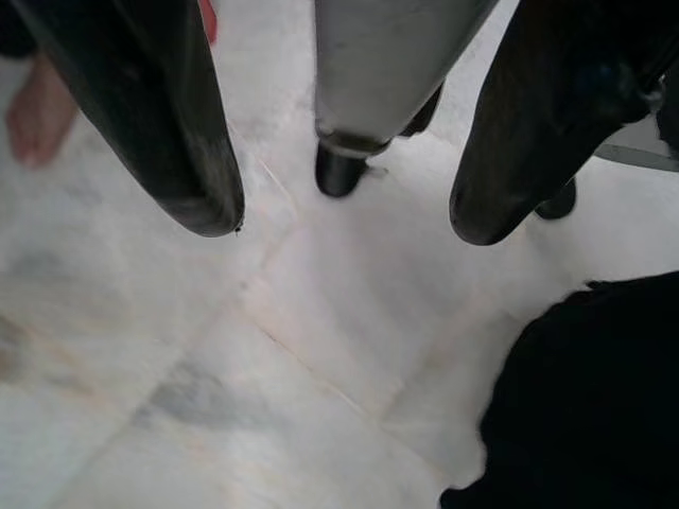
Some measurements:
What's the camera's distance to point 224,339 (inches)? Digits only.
23.5
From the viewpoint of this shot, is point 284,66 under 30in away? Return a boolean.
True
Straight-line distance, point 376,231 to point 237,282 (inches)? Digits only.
8.1
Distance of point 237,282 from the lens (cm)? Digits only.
59.5
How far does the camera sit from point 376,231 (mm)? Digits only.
601
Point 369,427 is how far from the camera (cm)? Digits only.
61.8
